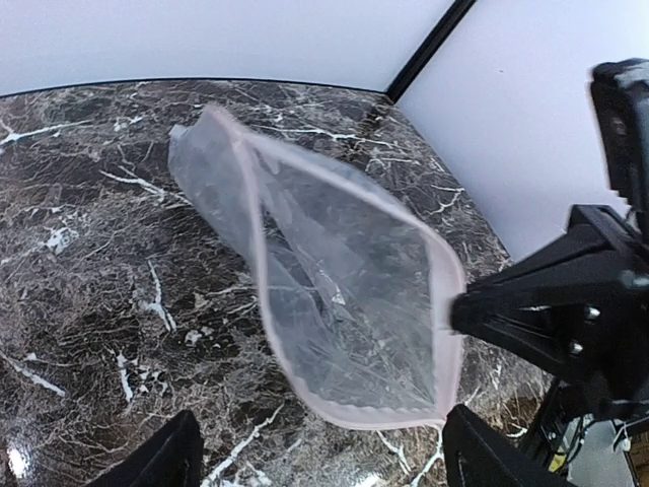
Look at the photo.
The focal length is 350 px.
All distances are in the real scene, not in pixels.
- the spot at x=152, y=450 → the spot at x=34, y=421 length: 22.3cm
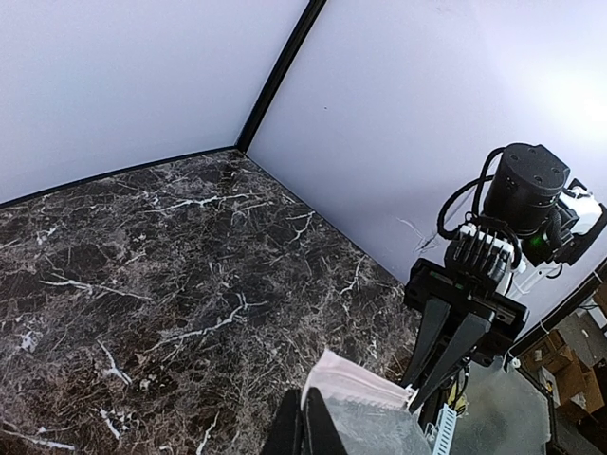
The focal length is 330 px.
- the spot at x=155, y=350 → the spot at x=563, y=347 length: 340.6cm
